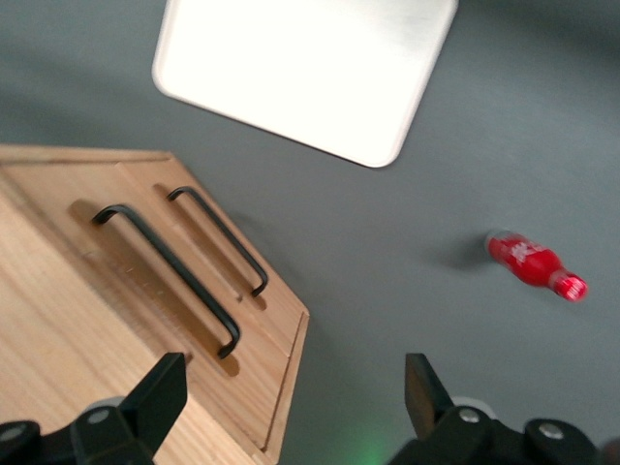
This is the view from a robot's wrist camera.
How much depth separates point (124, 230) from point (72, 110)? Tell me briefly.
22.5 cm.

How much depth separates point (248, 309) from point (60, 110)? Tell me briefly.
12.6 cm.

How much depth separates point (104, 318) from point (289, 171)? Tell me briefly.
30.3 cm.

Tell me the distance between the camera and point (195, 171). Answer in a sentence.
It's about 58.8 cm away.

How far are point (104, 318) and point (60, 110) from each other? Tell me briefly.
Estimated: 46.5 cm.

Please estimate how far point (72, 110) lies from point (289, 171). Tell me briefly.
35.4 cm or so.

